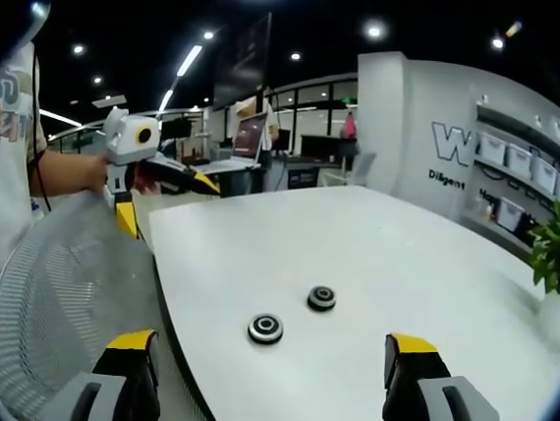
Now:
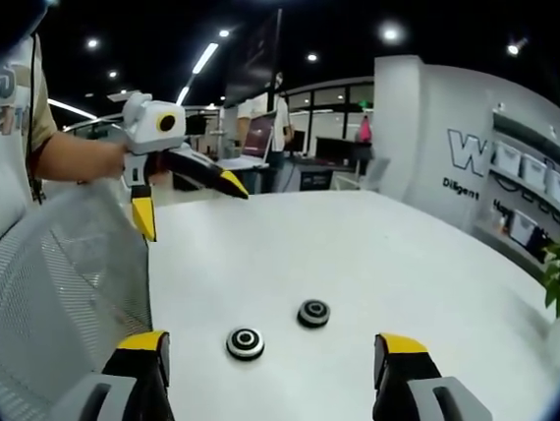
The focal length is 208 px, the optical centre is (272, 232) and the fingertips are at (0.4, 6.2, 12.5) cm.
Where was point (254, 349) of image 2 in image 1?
[275, 334]
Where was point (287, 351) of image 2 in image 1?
[302, 334]
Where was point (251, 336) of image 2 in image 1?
[270, 322]
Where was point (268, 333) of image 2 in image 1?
[284, 318]
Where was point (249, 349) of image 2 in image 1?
[269, 334]
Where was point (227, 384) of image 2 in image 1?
[254, 367]
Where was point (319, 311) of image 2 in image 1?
[327, 296]
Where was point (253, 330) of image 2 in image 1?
[273, 316]
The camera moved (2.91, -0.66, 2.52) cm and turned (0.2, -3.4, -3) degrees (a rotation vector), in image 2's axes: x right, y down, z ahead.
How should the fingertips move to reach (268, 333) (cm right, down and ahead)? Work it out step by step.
Same point in image 1: (284, 318)
Lens distortion: small
With the camera's turn undone = (284, 318) rotated by (-0.2, 3.4, 3) degrees = (292, 320)
Disparity in x = 292 - 268 = 24 px
Pixels from centre = 292 - 272 = 20 px
Depth = (focal length · move right - pixels from centre · move ahead) / disparity = (208 · 2.91 - 20 · 2.52) / 24 = (605.28 - 50.4) / 24 = 554.88 / 24 = 23.1 cm
Right of the camera ≈ -0.5 cm
Down from the camera ≈ 12.3 cm
Offset = (right, down, depth) - fingertips = (-0.5, 12.3, 23.1) - (0.4, 6.2, 12.5) = (-0.9, 6.1, 10.6) cm
Between the fingers? no
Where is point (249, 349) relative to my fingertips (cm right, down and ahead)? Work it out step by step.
Same point in image 1: (269, 334)
Lens distortion: too large to triangulate
Depth by eye ≈ 19.4 cm
Right of the camera ≈ -2.5 cm
Down from the camera ≈ 12.4 cm
Offset = (right, down, depth) - fingertips = (-2.5, 12.4, 19.4) - (0.4, 6.2, 12.5) = (-2.9, 6.2, 6.9) cm
Between the fingers? no
